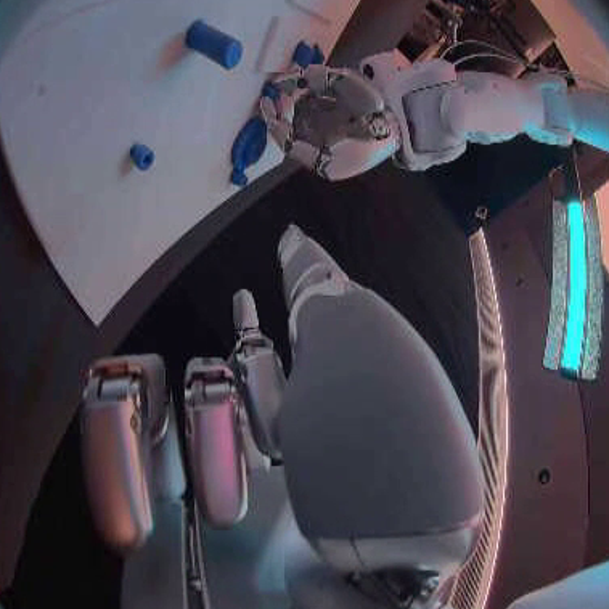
Question: Of the surface at (200, 200) and the surface at (129, 257), which is a longer way from the camera?
Answer: the surface at (200, 200)

Question: Give the depth of the surface at (224, 246) relative to the camera.
Answer: 0.383 meters

Question: Determine whether the surface at (232, 190) or the surface at (470, 315) is closer to the camera.
Answer: the surface at (232, 190)

Question: The surface at (179, 150) is less than 0.08 meters from camera, true?
Answer: nope

Question: Now find how far the surface at (224, 246) is from the surface at (179, 150).
Answer: 0.226 meters

Question: Work out how far the surface at (145, 216) is from the camera's viewpoint.
Answer: 0.169 meters

